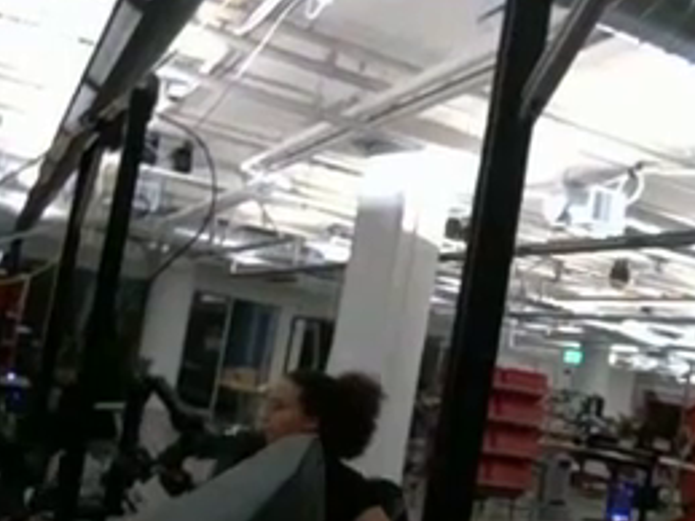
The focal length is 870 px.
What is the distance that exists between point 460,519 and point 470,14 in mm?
3466

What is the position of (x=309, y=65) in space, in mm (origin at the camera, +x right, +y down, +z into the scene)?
(-171, -1002, 4680)

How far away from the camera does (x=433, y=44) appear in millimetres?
4326

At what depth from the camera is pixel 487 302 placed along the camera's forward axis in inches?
29.87

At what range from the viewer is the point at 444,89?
4.285 metres

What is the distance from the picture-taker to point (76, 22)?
4619mm

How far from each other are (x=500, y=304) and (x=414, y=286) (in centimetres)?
427.2

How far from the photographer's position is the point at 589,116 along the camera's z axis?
463.9cm

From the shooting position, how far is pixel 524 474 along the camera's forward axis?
18.441 feet

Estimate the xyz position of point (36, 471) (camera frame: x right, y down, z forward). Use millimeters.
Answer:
(-674, 467, 1993)

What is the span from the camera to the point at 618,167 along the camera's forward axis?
17.233 feet

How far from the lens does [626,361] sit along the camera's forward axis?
217.36 inches

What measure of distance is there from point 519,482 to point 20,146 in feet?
12.285

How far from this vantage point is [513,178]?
775 millimetres

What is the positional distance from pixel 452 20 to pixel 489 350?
3.485 meters

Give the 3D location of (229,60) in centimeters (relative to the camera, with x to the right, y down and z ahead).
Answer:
(-57.9, -101.6, 468.0)

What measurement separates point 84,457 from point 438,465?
1.311 meters
